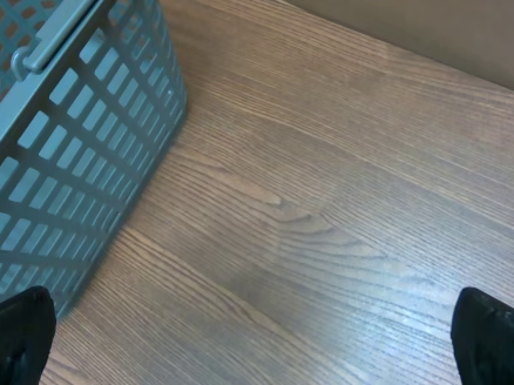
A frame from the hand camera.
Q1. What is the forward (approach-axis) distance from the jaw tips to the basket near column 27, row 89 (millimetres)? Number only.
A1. 148

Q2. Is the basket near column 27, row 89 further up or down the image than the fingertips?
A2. up

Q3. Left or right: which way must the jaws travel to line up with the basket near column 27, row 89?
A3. left

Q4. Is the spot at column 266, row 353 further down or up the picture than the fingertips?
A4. down

